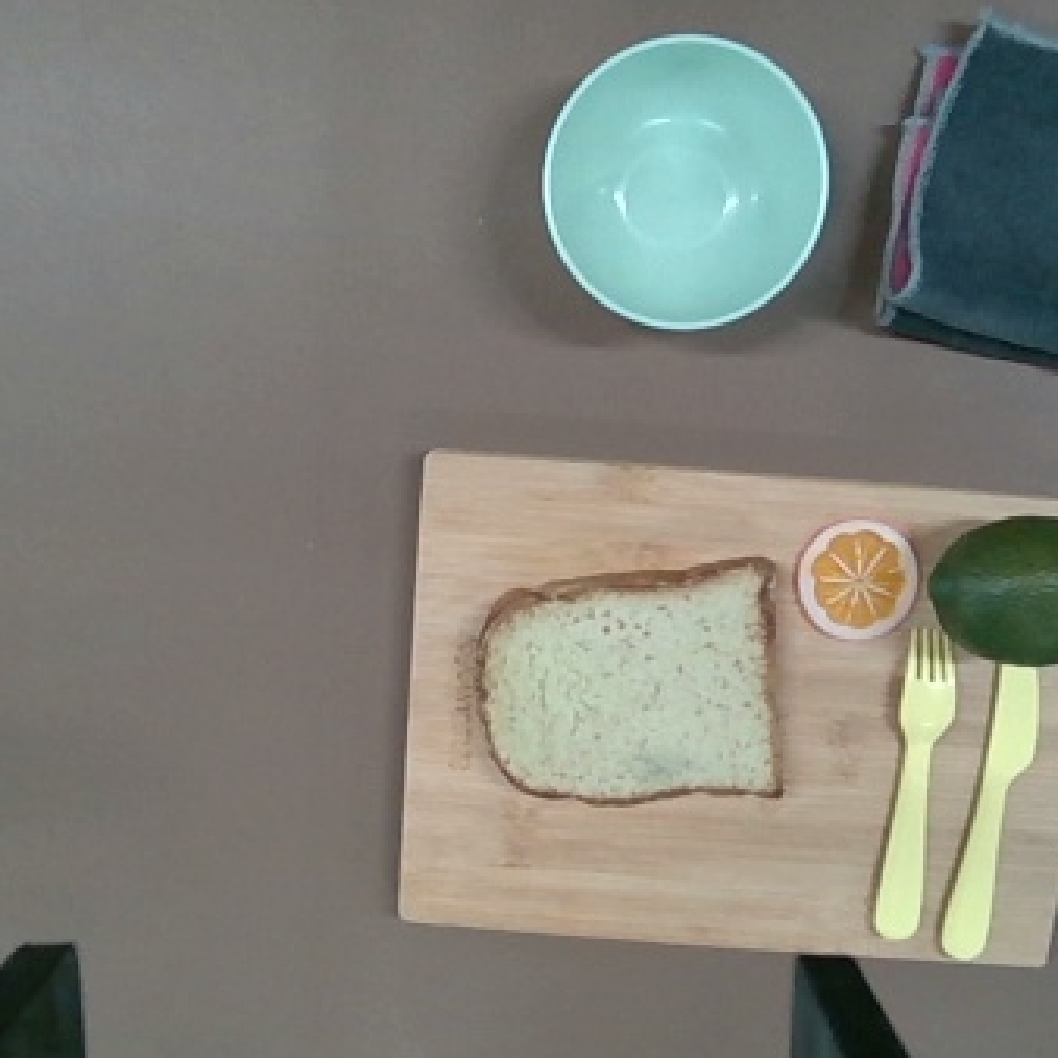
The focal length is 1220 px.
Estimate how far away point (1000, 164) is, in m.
0.53
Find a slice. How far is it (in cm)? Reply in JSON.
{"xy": [627, 693], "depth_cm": 56.6}
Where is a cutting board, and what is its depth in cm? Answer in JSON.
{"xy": [696, 868], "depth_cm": 60.2}
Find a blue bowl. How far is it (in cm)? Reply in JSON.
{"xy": [683, 179], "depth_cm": 54.0}
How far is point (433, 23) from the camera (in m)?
0.55
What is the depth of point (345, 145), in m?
0.56
